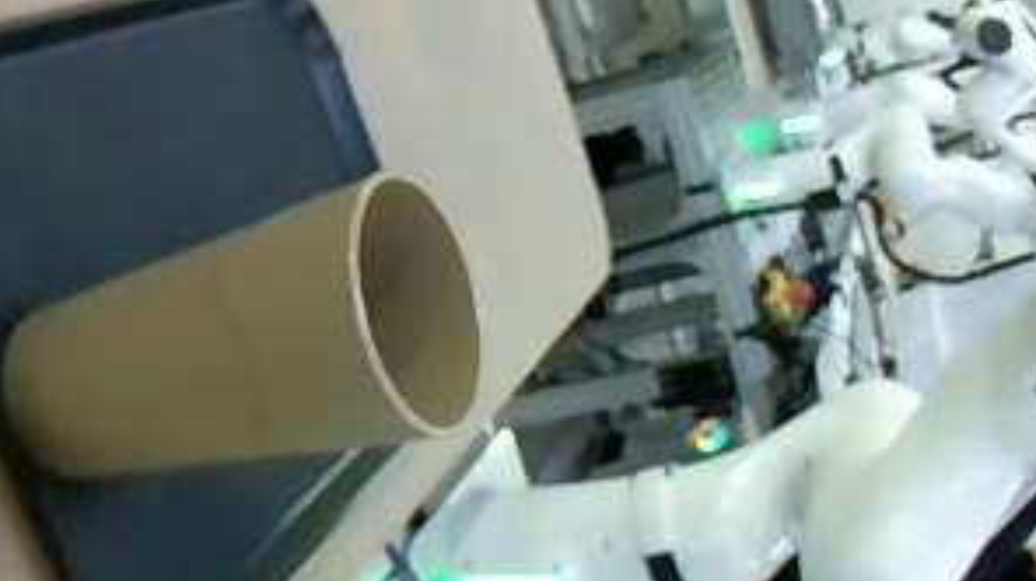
[request] Tell me how wide the tan cup @ (313, 330) is. Use millimeters. Roughly is fine. Tell me briefly.
[reply] The span of the tan cup @ (313, 330) from edge to edge is 70 mm.
[request] Work out how far the tan cup @ (313, 330) is from the camera's viewpoint. Use millimeters. Roughly is fine. Tell me briefly.
[reply] In camera coordinates, the tan cup @ (313, 330) has a depth of 357 mm.
[request] So how long's the tan cup @ (313, 330) (millimeters)? Roughly is fine. Tell me briefly.
[reply] The real-world length of the tan cup @ (313, 330) comes to approximately 162 mm.
